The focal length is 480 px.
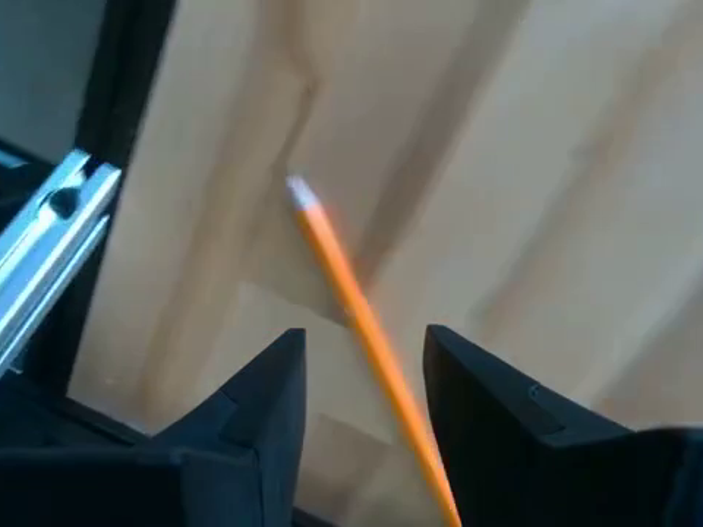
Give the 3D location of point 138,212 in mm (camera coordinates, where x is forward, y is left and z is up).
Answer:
(154, 71, 17)

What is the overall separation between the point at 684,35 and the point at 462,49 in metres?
0.051

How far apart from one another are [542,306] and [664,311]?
32 mm

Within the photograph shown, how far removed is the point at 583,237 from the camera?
0.136 metres

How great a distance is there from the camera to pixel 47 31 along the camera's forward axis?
13.7 cm

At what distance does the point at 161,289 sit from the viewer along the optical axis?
16.2 centimetres

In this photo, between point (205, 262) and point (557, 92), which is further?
point (205, 262)

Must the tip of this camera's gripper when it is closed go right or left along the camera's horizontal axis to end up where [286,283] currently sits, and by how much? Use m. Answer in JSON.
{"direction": "left", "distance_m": 0.024}

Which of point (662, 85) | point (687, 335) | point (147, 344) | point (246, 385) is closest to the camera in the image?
point (246, 385)

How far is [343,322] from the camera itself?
0.512ft

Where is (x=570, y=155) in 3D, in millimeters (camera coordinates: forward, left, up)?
(130, -58, 28)

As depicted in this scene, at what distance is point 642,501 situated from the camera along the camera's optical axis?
0.043 metres

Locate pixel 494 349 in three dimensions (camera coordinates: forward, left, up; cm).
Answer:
(15.2, -4.4, -2.7)

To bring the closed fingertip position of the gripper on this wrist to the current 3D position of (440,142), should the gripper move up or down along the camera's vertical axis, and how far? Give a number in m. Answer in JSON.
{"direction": "up", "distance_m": 0.052}

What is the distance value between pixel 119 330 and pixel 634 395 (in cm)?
17.4

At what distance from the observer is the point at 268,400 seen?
0.070 meters

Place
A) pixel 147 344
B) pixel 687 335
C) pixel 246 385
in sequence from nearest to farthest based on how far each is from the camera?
pixel 246 385 < pixel 687 335 < pixel 147 344

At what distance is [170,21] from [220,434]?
4.74 inches

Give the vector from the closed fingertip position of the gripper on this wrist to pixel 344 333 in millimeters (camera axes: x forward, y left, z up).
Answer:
(48, 5, -4)

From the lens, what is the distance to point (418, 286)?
0.148 metres

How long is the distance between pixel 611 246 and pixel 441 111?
6.0cm

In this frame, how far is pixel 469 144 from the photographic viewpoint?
132 millimetres

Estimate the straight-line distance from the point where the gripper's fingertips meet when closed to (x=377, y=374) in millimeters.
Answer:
50

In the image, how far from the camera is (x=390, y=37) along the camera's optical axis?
126mm

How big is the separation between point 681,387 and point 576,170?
0.074 metres

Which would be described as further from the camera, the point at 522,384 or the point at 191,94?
the point at 191,94
